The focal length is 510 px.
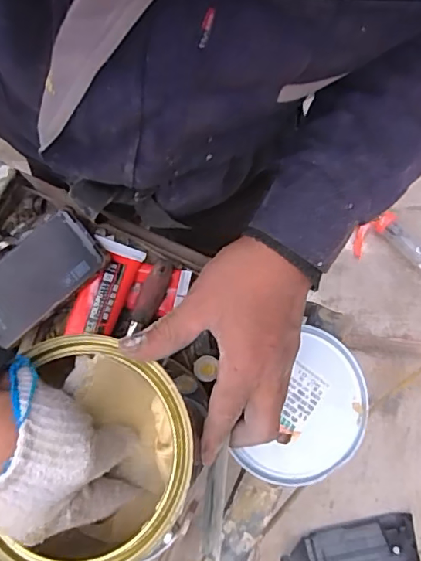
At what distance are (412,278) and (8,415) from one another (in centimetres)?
123.8

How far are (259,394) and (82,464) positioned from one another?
126 millimetres

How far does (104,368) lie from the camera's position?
36.9 centimetres

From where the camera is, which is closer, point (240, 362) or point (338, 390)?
point (240, 362)

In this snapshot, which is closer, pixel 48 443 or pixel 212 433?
pixel 48 443

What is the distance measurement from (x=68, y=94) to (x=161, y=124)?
0.055 metres

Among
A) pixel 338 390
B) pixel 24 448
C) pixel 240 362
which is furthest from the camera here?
pixel 338 390

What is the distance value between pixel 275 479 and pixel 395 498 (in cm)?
87.4

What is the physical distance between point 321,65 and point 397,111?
130 millimetres

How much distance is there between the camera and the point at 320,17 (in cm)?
22.1

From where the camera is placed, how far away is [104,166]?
1.190 ft

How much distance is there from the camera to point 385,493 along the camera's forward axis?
3.991 feet

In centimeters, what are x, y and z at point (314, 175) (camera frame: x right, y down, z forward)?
(7.4, -7.5, 35.8)

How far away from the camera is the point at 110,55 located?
0.253 m

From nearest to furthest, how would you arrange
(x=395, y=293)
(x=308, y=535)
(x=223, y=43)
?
1. (x=223, y=43)
2. (x=308, y=535)
3. (x=395, y=293)

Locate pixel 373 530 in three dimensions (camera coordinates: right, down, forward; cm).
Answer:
(38.2, 57.9, 120.2)

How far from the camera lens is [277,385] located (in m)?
0.370

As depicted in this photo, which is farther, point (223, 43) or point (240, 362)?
point (240, 362)

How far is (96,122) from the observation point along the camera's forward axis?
0.289 meters

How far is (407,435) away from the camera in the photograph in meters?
1.249

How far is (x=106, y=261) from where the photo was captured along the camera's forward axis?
1.674 ft

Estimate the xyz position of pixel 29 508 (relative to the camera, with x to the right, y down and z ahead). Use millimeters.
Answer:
(-102, 129, 307)

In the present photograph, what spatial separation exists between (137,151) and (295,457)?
32.6cm
